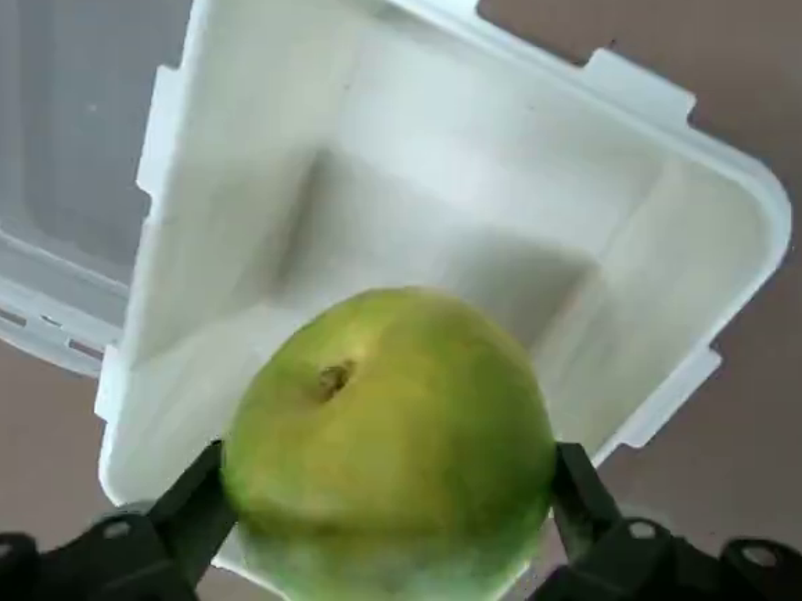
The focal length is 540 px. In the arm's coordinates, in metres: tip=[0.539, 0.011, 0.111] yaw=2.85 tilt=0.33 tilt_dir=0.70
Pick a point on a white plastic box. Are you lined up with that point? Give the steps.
White plastic box: pixel (439, 198)
Spot straight below the gripper: (458, 294)
Offset right in the picture ~ -0.009 m
Offset up in the picture ~ 0.046 m
Picture right, in the arm's axes = (cos(yaw), sin(yaw)) = (cos(2.85), sin(2.85)) = (-0.958, 0.287)
Picture up, in the arm's axes = (-sin(yaw), cos(yaw)) = (-0.287, -0.958)
Move = offset right * picture right + offset up * picture up = -0.009 * (-0.958, 0.287) + 0.046 * (-0.287, -0.958) = (-0.005, -0.047) m
New position = tip + move = (0.539, 0.011) + (-0.005, -0.047) = (0.534, -0.036) m
Length of the move = sqrt((-0.005)**2 + (-0.047)**2) = 0.047 m
Lined up (within 0.02 m)? 0.047 >= 0.02, so no
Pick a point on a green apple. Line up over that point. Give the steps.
Green apple: pixel (395, 447)
Spot straight below the gripper: (458, 294)
Offset right in the picture ~ 0.009 m, after correcting for the viewing angle (in raw pixels, the point is left of the landing spot)
Offset up in the picture ~ 0.032 m, after correcting for the viewing angle (in raw pixels, the point is below the landing spot)
Picture right, in the arm's axes = (cos(yaw), sin(yaw)) = (cos(2.85), sin(2.85)) = (-0.958, 0.287)
Picture up, in the arm's axes = (-sin(yaw), cos(yaw)) = (-0.287, -0.958)
Move = offset right * picture right + offset up * picture up = 0.009 * (-0.958, 0.287) + 0.032 * (-0.287, -0.958) = (-0.018, -0.028) m
New position = tip + move = (0.539, 0.011) + (-0.018, -0.028) = (0.521, -0.017) m
Length of the move = sqrt((-0.018)**2 + (-0.028)**2) = 0.033 m
Already lined up (within 0.02 m)? 0.033 >= 0.02, so no
